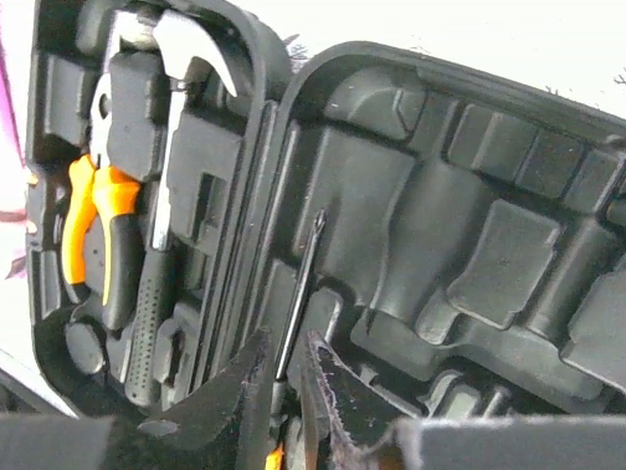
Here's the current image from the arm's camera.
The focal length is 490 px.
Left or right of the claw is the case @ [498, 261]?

right

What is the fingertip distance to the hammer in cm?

12.7 centimeters

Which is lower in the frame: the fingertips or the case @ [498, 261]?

the fingertips

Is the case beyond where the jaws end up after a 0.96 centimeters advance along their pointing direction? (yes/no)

yes

